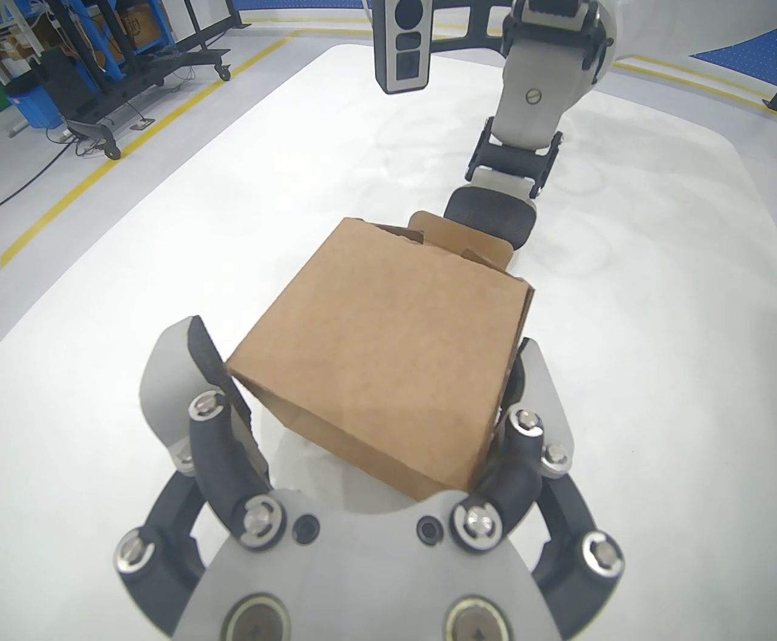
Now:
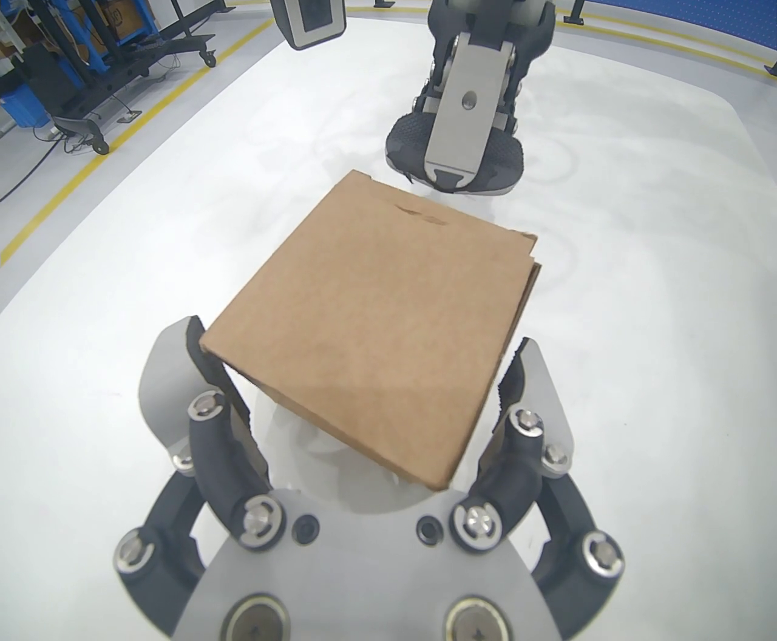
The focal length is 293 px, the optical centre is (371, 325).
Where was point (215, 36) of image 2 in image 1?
[230, 51]
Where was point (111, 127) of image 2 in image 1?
[124, 133]
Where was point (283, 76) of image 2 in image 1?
[306, 101]
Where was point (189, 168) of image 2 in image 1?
[216, 185]
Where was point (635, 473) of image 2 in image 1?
[637, 492]
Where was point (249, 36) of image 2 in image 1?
[263, 53]
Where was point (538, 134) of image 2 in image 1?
hidden
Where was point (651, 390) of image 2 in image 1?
[652, 414]
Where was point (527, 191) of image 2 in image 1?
[537, 222]
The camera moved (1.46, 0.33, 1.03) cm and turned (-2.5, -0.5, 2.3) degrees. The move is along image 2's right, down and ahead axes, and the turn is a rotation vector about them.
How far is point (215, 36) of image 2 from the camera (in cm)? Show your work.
Same point in image 1: (230, 51)
Lens distortion: too large to triangulate
Depth ≈ 207.7 cm
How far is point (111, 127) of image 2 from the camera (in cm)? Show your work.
Same point in image 1: (124, 133)
Lens distortion: too large to triangulate
Depth ≈ 154.3 cm
